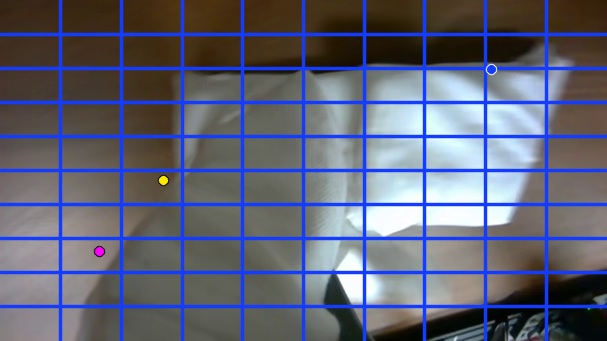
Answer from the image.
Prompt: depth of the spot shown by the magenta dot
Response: 23 cm

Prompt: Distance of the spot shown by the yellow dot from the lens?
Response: 21 cm

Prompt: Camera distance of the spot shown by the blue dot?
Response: 23 cm

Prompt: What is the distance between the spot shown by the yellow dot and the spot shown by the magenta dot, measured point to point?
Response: 8 cm

